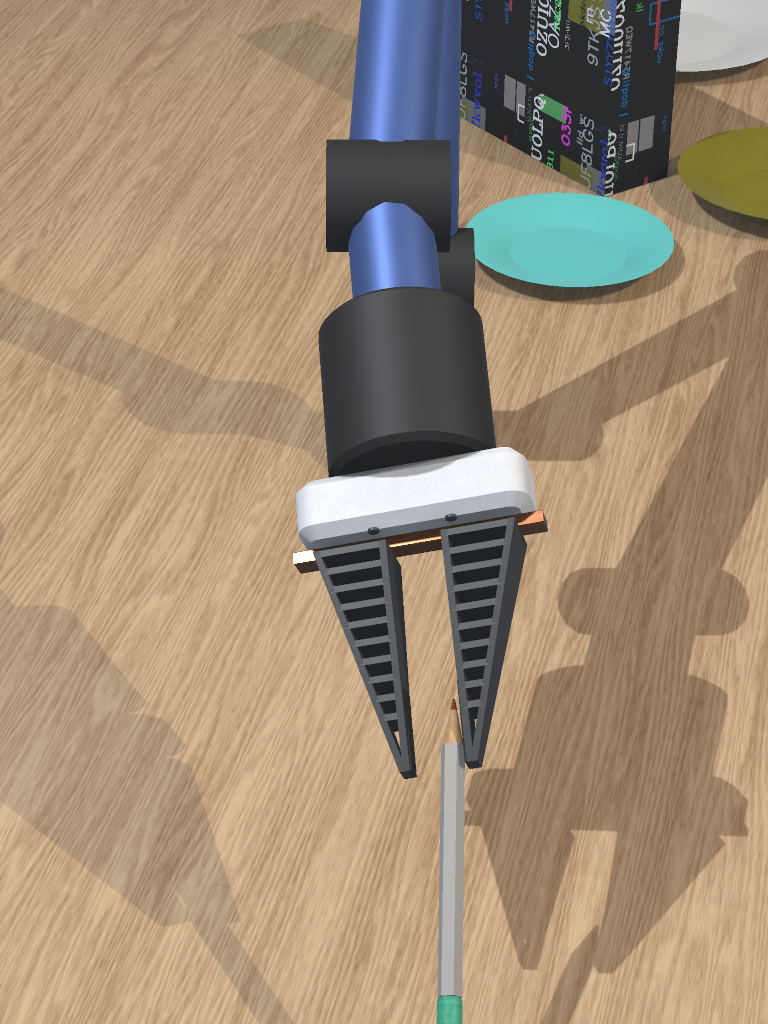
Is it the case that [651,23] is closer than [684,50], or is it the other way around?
[651,23]

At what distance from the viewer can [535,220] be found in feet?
5.353

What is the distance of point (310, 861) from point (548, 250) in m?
0.627

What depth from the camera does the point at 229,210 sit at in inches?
65.30

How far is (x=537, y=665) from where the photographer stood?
1.220 m

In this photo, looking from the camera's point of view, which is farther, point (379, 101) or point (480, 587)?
point (379, 101)

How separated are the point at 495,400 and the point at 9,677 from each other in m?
0.380

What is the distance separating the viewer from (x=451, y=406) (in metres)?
1.020

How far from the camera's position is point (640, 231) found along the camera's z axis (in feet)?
5.287

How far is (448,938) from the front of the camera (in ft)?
3.110

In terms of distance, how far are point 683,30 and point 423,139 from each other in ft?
2.908

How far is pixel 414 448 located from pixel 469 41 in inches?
31.64

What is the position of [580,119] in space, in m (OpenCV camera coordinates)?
(0.138, -0.276, 1.674)

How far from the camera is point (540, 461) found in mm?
1385

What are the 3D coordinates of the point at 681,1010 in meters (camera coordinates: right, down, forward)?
(0.127, 0.212, 1.015)

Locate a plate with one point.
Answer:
(570, 239)

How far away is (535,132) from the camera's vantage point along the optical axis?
172.2 centimetres

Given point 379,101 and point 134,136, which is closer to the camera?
point 379,101
